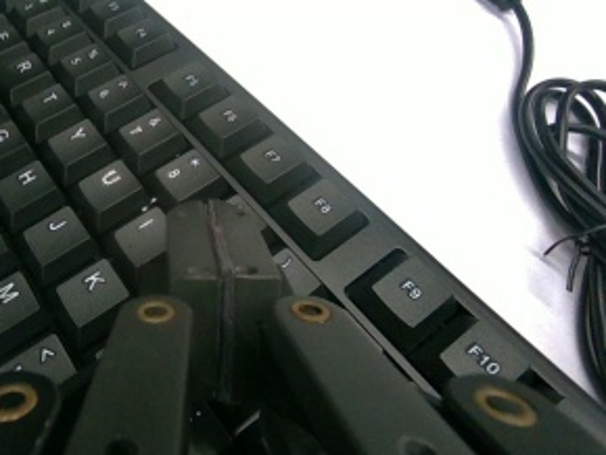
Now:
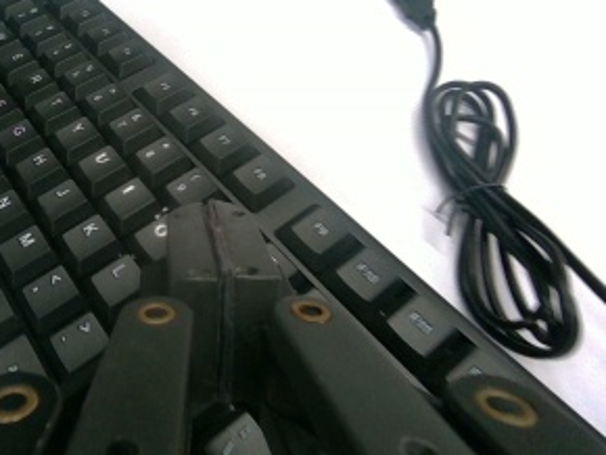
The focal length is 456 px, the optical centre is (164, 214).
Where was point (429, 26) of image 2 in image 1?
[514, 6]
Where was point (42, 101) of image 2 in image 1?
[32, 96]
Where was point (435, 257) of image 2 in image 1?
[548, 317]
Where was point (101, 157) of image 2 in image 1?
[108, 176]
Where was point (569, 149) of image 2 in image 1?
out of view
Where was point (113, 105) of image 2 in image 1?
[124, 104]
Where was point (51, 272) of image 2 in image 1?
[39, 343]
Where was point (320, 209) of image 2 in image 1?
[410, 261]
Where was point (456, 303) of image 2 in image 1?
[583, 386]
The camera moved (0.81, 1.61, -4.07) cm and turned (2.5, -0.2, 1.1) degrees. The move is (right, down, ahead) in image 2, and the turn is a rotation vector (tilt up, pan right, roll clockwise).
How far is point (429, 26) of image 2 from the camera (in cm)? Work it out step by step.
Same point in image 1: (514, 6)
Lens distortion: small
With the camera's turn undone = (514, 6) rotated by (-2.5, 0.2, -1.1) degrees = (506, 23)
Disparity in x = 506 - 429 = 77 px
Pixels from centre = 506 - 164 = 342 px
Depth = (focal length * move right - pixels from centre * move ahead) / disparity = (456 * 0.81 - 342 * (-4.07)) / 77 = (369.36 - (-1391.94)) / 77 = 1761.3 / 77 = 22.9 cm
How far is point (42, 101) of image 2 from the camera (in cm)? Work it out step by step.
Same point in image 1: (32, 96)
Lens distortion: small
With the camera's turn undone = (32, 96) rotated by (-2.5, 0.2, -1.1) degrees = (33, 120)
Disparity in y = 120 - 101 = 19 px
Pixels from centre = 120 - 214 = -94 px
Depth = (focal length * move down - pixels from centre * move ahead) / disparity = (456 * 1.61 - (-94) * (-4.07)) / 19 = (734.16 - 382.58) / 19 = 351.58 / 19 = 18.5 cm
